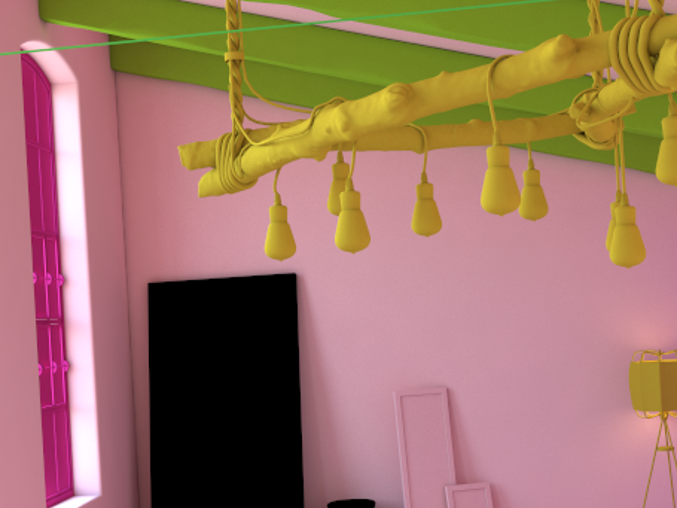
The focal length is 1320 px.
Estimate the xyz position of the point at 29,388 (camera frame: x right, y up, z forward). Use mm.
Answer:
(-1822, -788, 7701)

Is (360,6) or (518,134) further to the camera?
(360,6)

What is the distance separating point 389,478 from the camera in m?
9.96

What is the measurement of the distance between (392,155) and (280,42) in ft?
6.65

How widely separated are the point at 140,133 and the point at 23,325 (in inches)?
115

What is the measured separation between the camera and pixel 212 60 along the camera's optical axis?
1008cm

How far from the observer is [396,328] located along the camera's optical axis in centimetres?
1000

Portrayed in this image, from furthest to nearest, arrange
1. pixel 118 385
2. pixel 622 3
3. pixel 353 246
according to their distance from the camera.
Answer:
pixel 118 385 > pixel 622 3 > pixel 353 246

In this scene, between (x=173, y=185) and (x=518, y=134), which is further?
(x=173, y=185)

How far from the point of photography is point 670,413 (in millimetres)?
9467

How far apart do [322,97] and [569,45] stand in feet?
22.5

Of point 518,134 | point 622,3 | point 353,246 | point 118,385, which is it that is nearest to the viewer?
point 353,246

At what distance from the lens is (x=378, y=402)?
9.99 m

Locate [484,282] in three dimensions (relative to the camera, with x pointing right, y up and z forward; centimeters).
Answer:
(110, -22, 995)

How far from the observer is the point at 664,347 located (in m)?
9.82

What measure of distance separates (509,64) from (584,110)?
443 mm

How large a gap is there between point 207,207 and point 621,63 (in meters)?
7.14

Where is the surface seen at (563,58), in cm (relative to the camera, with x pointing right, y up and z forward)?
(55, 47, 326)

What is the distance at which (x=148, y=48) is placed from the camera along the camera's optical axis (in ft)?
33.2

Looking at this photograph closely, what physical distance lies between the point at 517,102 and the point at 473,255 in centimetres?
207

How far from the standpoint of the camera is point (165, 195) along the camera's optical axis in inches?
402

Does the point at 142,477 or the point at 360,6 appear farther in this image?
the point at 142,477

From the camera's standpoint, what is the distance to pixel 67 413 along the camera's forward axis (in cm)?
912
